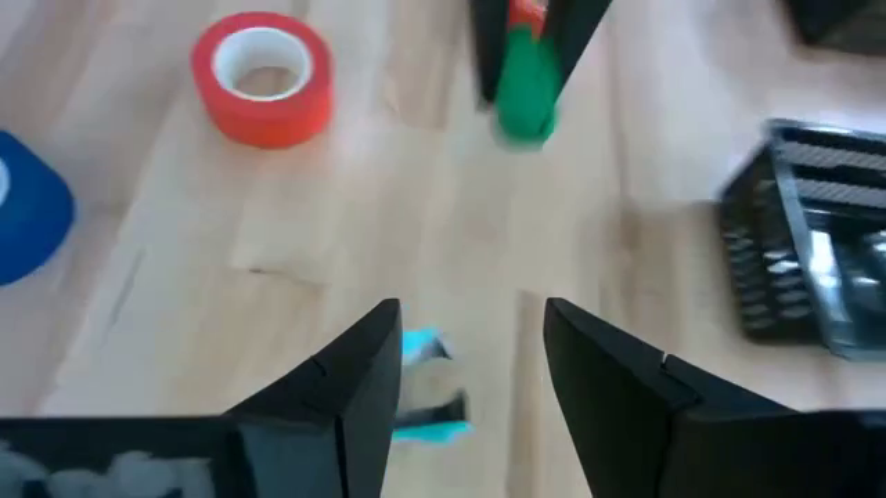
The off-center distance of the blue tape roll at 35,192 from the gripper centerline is 16 centimeters to the left.
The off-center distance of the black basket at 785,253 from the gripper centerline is 14 centimeters to the right.
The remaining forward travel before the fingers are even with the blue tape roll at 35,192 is 7 centimeters.
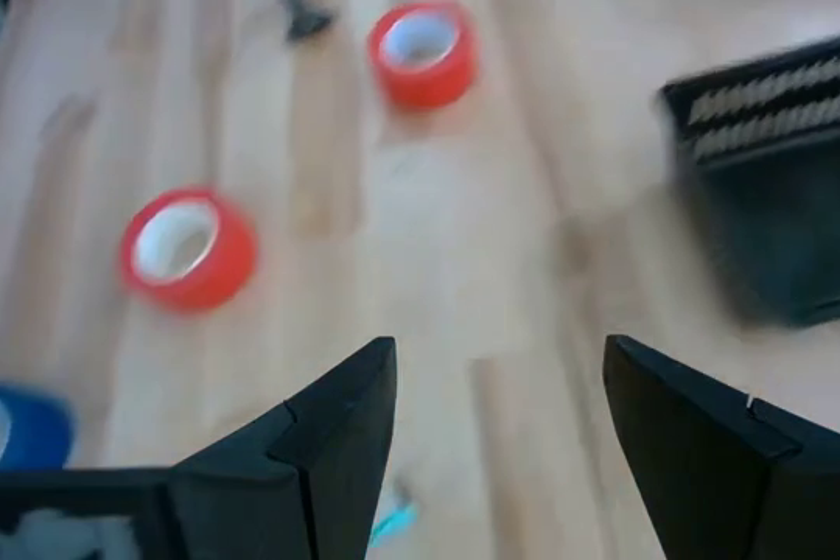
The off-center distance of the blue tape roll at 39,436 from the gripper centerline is 20 centimeters to the left.
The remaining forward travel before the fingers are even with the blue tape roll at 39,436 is 9 centimeters.
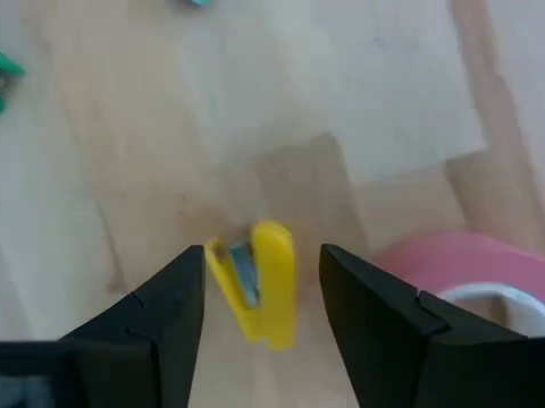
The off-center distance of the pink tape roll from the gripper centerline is 5 centimeters to the right.
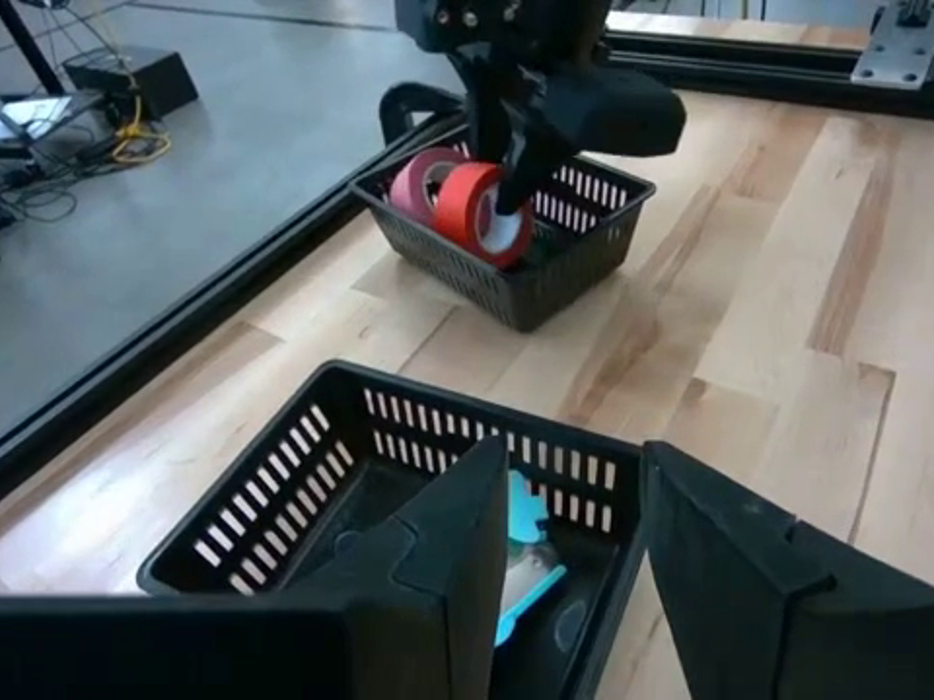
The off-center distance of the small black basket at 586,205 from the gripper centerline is 3 centimeters to the right.
